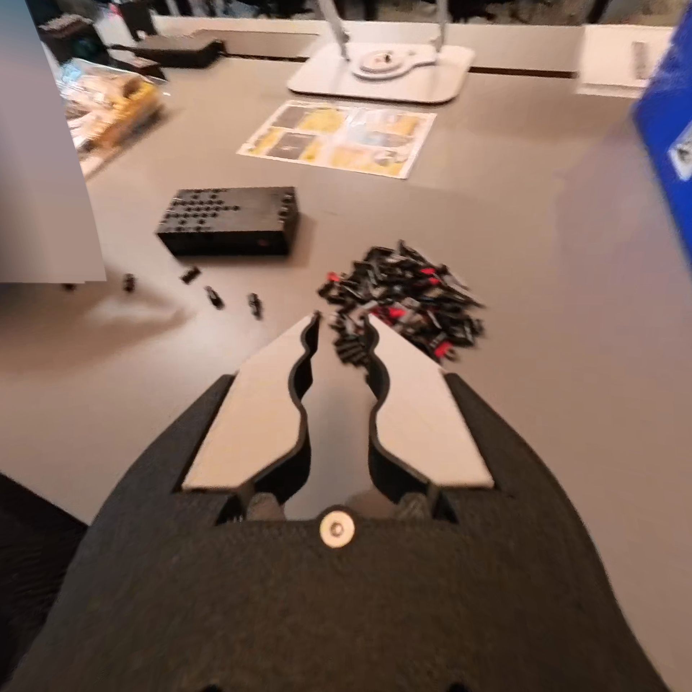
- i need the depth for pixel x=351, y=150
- 312 mm
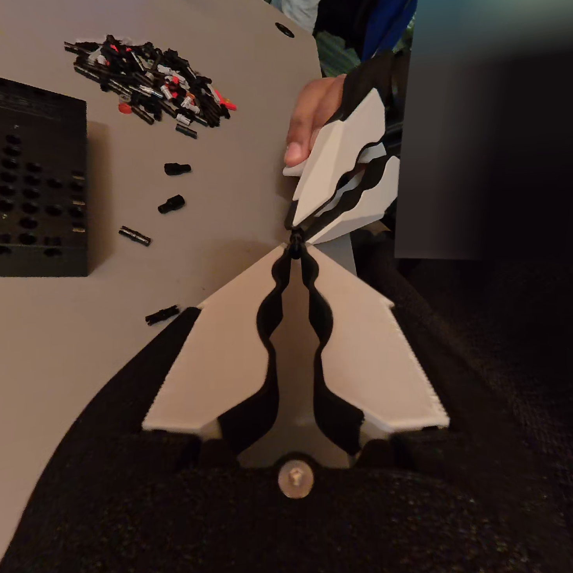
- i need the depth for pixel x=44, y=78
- 211 mm
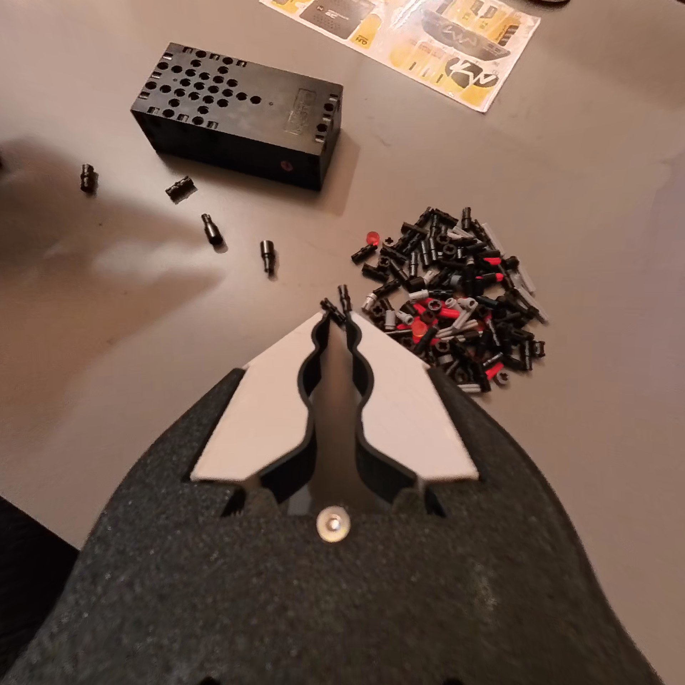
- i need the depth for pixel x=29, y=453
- 127 mm
